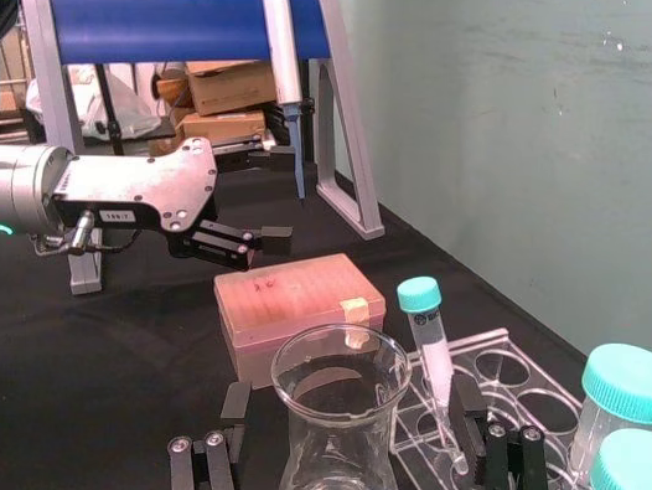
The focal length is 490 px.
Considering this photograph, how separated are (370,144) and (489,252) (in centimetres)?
58.0

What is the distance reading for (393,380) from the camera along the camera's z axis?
16.1cm

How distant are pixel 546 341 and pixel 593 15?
56.0cm

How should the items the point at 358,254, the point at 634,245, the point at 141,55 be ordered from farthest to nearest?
the point at 634,245 → the point at 358,254 → the point at 141,55

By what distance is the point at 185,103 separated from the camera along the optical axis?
2089 millimetres

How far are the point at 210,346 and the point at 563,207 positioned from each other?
0.68m

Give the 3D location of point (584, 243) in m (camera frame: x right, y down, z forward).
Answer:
(0.431, -0.002, 0.805)

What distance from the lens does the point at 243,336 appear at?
1.109 feet

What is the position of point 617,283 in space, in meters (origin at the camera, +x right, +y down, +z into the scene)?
(0.461, 0.061, 0.764)

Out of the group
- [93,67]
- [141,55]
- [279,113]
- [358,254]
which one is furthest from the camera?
[279,113]

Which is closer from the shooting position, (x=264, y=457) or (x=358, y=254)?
(x=264, y=457)

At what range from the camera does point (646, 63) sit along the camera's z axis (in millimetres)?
647

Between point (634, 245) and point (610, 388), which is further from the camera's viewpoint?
point (634, 245)

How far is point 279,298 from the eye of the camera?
1.216 feet

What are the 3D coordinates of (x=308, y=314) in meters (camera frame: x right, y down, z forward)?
(-0.013, 0.050, 0.355)

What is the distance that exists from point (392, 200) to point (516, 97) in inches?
22.57

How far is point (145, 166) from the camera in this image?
0.31 metres

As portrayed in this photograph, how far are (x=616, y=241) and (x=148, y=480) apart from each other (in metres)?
0.73

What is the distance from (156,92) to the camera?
223.0 centimetres

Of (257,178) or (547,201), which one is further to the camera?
(547,201)

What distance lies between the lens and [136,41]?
43.7 centimetres

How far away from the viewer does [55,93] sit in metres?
0.42

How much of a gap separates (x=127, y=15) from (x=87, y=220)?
23.5 centimetres
